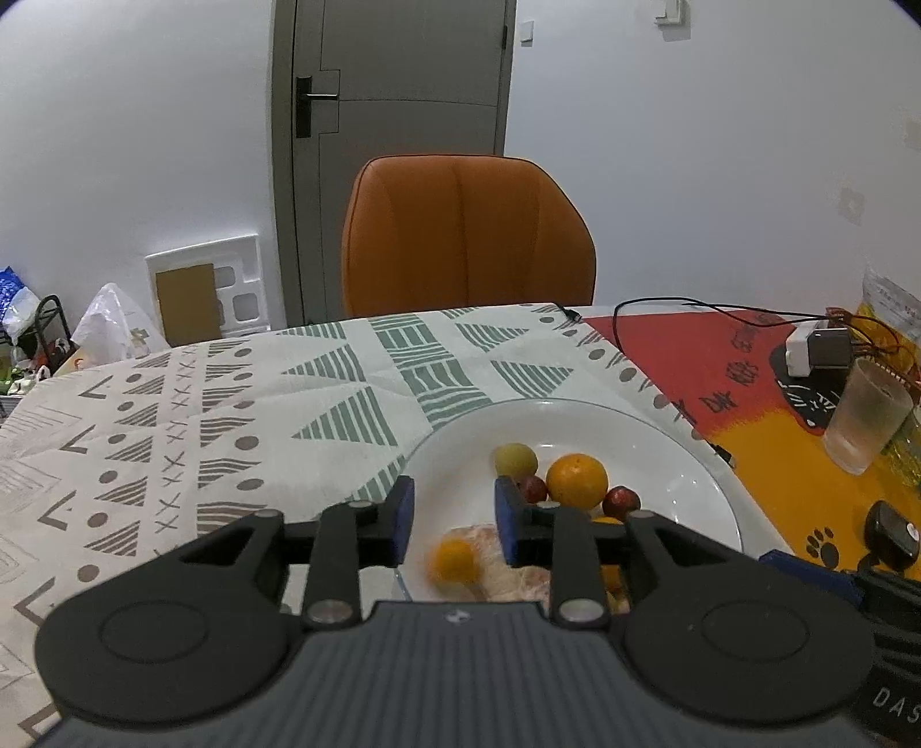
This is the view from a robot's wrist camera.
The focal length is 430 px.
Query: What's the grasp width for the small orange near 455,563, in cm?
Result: 2.6 centimetres
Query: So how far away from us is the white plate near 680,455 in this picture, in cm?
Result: 25.8 centimetres
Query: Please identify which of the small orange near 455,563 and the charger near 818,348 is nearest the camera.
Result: The small orange
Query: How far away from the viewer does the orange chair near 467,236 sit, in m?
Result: 0.720 metres
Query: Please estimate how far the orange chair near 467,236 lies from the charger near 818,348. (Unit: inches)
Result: 23.2 inches
